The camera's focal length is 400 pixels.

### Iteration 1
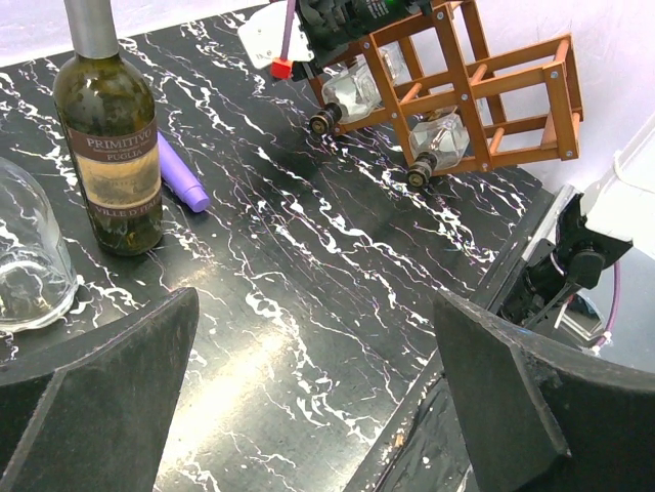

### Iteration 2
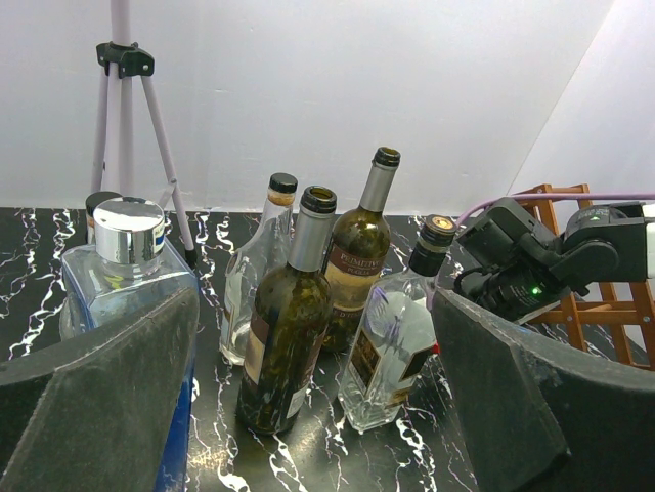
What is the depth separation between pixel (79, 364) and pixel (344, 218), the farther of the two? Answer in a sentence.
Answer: The extra depth of pixel (344, 218) over pixel (79, 364) is 42 cm.
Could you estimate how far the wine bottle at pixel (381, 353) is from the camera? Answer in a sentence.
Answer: As far as I can tell, the wine bottle at pixel (381, 353) is 42 cm from the camera.
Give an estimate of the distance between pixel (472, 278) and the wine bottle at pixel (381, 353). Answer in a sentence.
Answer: The distance separating pixel (472, 278) and the wine bottle at pixel (381, 353) is roughly 17 cm.
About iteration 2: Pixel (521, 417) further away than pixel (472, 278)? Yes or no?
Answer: No
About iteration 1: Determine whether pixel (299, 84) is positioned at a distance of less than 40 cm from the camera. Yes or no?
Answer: No
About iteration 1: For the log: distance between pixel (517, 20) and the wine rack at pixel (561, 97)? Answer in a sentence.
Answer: A string stretched from pixel (517, 20) to the wine rack at pixel (561, 97) would measure 29 cm.
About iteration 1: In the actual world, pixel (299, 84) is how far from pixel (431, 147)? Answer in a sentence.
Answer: A straight line from pixel (299, 84) to pixel (431, 147) would be 30 cm long.
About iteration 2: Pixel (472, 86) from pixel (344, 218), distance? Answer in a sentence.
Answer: The Euclidean distance from pixel (472, 86) to pixel (344, 218) measures 56 cm.
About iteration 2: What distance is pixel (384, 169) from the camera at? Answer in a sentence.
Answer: The distance between the lens and pixel (384, 169) is 44 cm.
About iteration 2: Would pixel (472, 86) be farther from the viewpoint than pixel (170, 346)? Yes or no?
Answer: Yes
